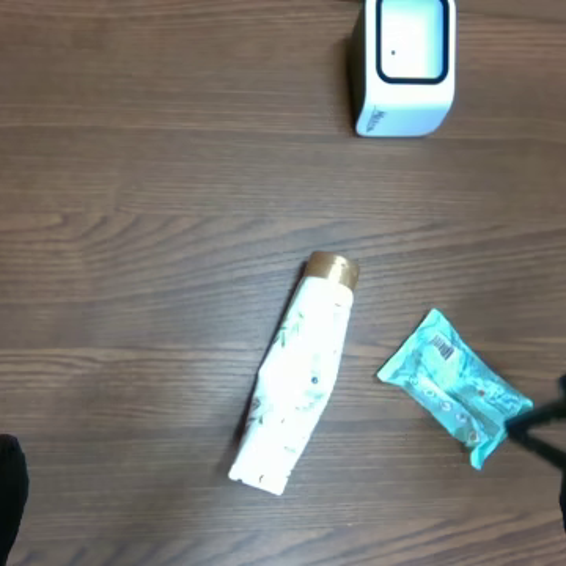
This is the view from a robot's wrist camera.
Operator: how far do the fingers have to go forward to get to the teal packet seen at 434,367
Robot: 327 mm
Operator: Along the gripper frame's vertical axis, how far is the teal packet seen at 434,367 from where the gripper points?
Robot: down: 209 mm
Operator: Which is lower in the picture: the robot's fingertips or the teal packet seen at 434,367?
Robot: the robot's fingertips
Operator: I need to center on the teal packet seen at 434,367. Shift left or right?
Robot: right
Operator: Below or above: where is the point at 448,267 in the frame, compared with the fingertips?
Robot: above
